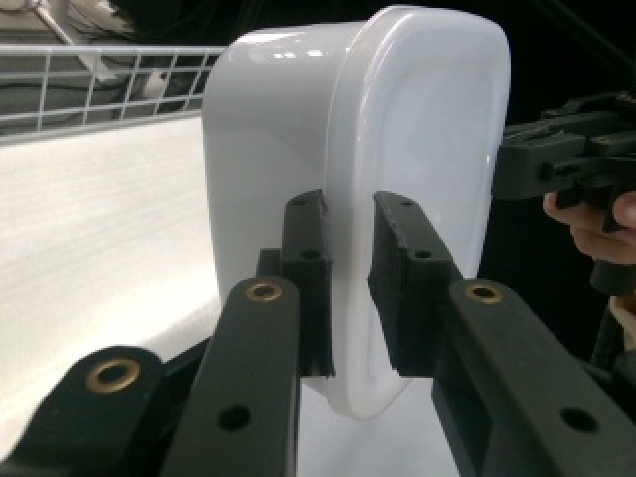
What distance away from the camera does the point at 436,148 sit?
6.82 inches

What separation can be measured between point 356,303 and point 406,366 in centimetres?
3.7

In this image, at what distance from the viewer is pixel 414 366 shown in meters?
0.086

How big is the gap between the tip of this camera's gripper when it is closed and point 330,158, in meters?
0.018

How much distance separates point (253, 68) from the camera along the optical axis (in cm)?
14.1

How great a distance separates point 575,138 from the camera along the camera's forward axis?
18.6 cm

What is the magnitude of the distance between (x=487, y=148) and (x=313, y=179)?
0.338 feet

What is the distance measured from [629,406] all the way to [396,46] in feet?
0.311

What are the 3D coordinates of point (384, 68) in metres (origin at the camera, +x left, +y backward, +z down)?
(-0.017, -0.110, -0.043)

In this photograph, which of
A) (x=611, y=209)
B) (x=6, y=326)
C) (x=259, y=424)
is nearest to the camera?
(x=259, y=424)

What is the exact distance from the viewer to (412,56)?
0.129m

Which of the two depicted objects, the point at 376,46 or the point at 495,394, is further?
the point at 376,46

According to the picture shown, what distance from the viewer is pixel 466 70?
0.164 m

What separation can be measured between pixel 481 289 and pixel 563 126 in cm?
17.0

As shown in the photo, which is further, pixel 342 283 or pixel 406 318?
pixel 342 283

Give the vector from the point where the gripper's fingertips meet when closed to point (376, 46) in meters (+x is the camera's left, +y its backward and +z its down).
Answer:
(-0.010, -0.001, -0.044)

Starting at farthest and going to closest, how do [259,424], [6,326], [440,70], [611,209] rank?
[6,326] > [611,209] > [440,70] > [259,424]

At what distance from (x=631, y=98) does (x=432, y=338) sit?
0.213 m

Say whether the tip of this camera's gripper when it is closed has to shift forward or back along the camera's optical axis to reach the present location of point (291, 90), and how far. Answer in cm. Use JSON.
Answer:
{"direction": "forward", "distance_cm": 2.1}

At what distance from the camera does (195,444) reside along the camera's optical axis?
0.047 meters

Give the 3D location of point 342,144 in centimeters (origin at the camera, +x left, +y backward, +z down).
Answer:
(-0.6, -11.0, -2.4)

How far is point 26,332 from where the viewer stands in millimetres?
327

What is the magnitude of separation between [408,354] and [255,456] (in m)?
0.045

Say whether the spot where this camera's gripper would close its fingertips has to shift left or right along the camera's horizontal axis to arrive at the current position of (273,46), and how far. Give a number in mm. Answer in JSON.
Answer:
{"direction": "left", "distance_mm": 20}

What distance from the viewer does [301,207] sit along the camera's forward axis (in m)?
0.103

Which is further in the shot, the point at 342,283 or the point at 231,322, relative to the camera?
the point at 342,283

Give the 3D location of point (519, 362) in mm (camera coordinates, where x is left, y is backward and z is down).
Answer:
(-26, -56, 16)
